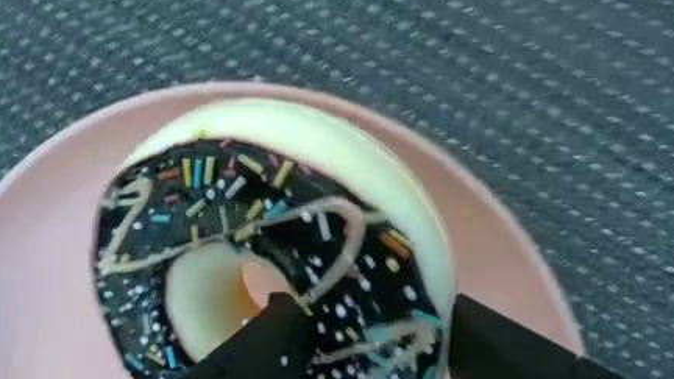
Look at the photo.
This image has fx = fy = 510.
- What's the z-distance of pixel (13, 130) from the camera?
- 17.8 centimeters
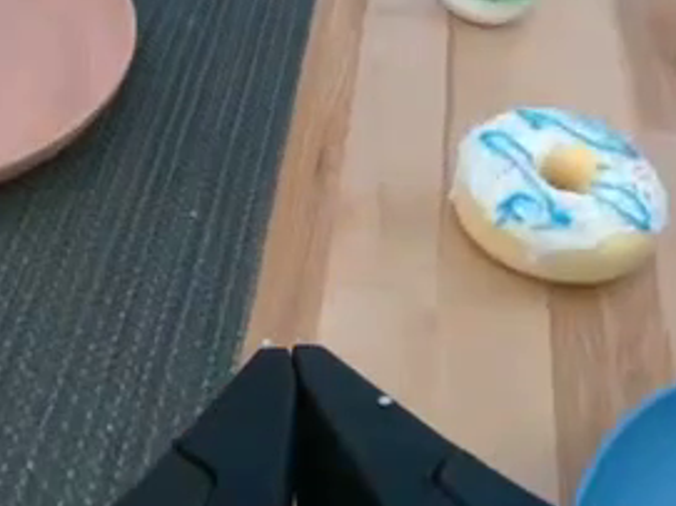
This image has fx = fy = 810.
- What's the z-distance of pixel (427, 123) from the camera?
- 38.2 centimeters
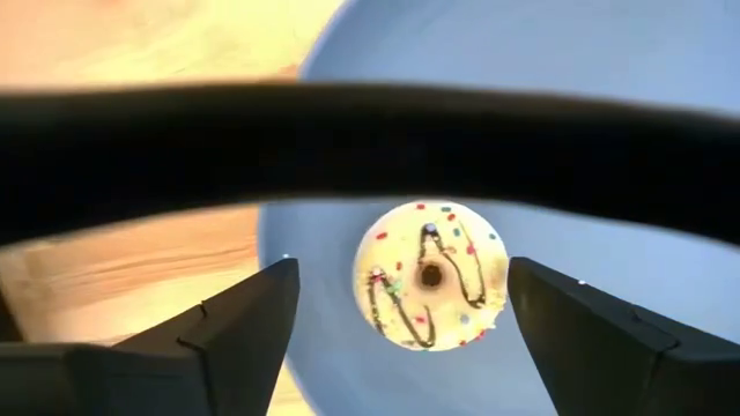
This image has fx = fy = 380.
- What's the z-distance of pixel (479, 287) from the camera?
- 10.9 centimeters
